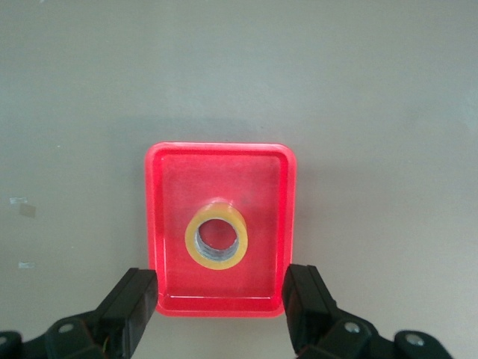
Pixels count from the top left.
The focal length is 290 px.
- If a lidar swept both from the same distance, which of the tape @ [213, 258] or the red plastic tray @ [249, 176] would it hit with more beams?
- the red plastic tray
- Would it be a mistake to say the tape @ [213, 258] is bigger than the red plastic tray @ [249, 176]?
- yes
